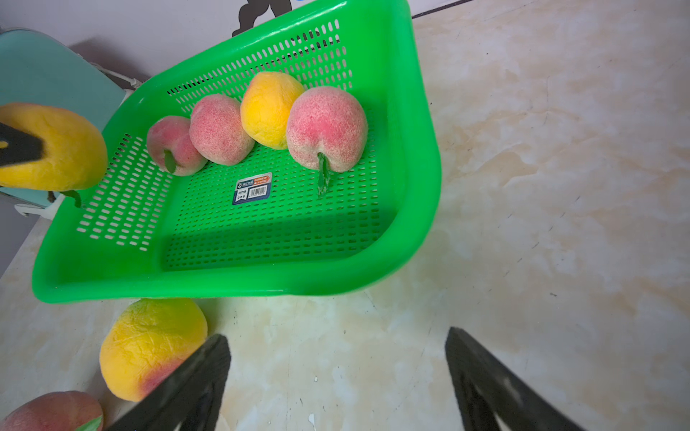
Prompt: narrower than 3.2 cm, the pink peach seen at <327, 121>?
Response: no

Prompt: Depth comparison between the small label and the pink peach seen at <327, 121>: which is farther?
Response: the small label

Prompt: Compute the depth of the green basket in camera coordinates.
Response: 32.1 cm

